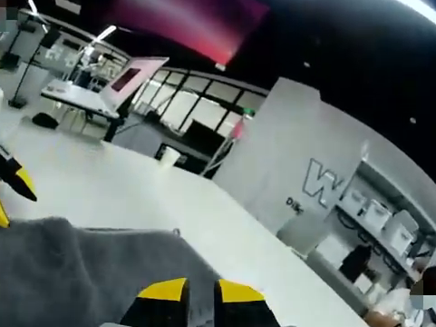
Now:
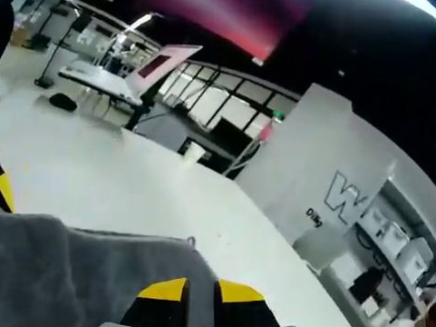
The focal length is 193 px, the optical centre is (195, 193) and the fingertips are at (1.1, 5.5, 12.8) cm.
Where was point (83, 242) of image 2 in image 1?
[89, 237]
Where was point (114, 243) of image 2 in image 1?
[115, 237]
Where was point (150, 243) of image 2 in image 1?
[144, 235]
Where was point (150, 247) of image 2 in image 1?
[143, 239]
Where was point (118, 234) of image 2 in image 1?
[115, 230]
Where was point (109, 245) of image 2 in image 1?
[110, 238]
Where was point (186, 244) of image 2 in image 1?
[173, 235]
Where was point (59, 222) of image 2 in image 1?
[66, 221]
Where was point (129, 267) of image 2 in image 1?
[129, 255]
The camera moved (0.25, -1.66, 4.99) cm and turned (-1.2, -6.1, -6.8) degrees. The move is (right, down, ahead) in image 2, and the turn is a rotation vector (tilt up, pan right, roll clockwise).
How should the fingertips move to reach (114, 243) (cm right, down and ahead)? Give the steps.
In image 1: (115, 237)
Lens distortion: too large to triangulate
Depth ~ 21.5 cm
Right of the camera ~ -9.9 cm
Down from the camera ~ 6.2 cm
Offset = (right, down, depth) - fingertips = (-9.9, 6.2, 21.5) - (1.1, 5.5, 12.8) = (-11.0, 0.7, 8.7) cm
If I closed now, would that point be between the fingertips? no
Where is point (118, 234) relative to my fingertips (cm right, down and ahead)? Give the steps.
In image 1: (115, 230)
Lens distortion: small
Corrected for the turn = (115, 230) rotated by (1.2, 6.1, 6.8) degrees = (135, 216)
Disparity in y = 216 - 234 = -18 px
Pixels from centre = 216 - 193 = 23 px
Depth = (focal length * move down - pixels from centre * move ahead) / disparity = (193 * (-1.66) - 23 * 4.99) / (-18) = (-320.38 - 114.77) / (-18) = -435.15 / (-18) = 24.2 cm
Right of the camera ~ -10.5 cm
Down from the camera ~ 5.6 cm
Offset = (right, down, depth) - fingertips = (-10.5, 5.6, 24.2) - (1.1, 5.5, 12.8) = (-11.6, 0.1, 11.4) cm
If I closed now, would that point be between the fingertips? no
